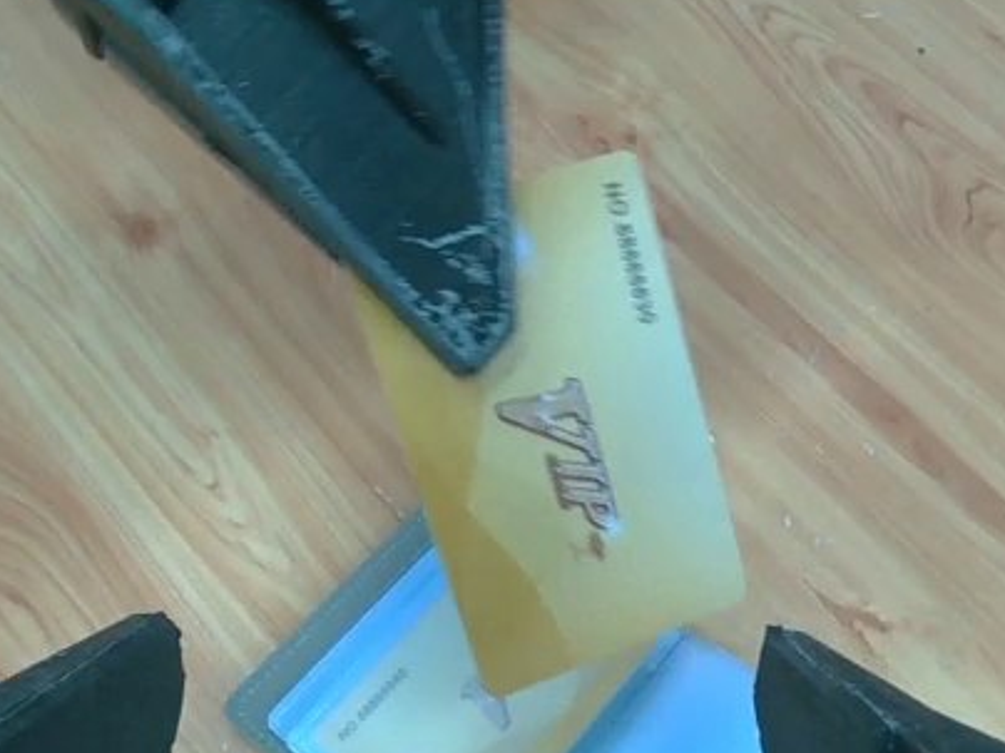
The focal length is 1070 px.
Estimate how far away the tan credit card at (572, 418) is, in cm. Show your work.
Real size ~ 5.2 cm
Edges: (413, 470), (695, 379)
Size in pixels = sqrt((695 - 413)**2 + (470 - 379)**2) = 296 px
Depth = focal length * real size / size in pixels = 1070 * 5.2 / 296 = 18.8 cm
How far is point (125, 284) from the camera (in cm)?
34.6
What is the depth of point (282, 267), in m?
0.35
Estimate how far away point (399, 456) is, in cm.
32.8
